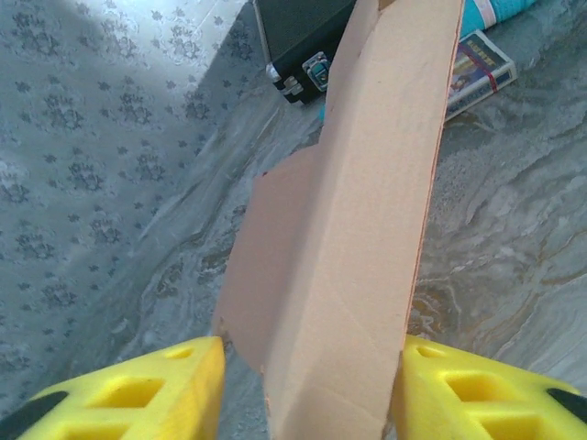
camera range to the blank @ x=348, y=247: 3 inches
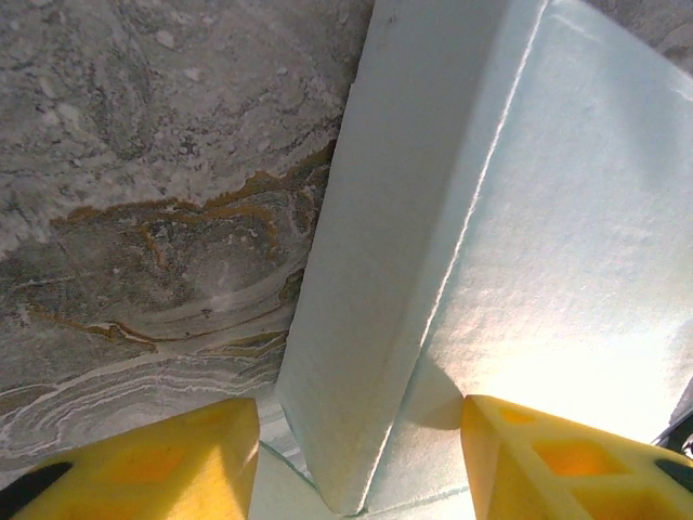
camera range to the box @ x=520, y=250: 3 inches
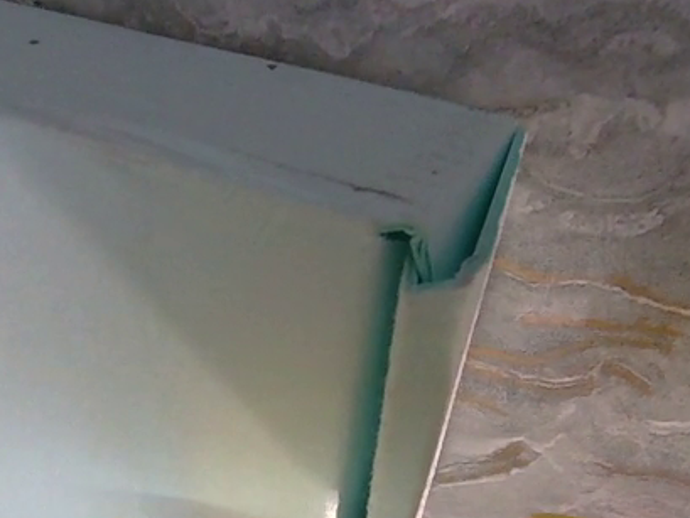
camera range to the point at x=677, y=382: 4 inches
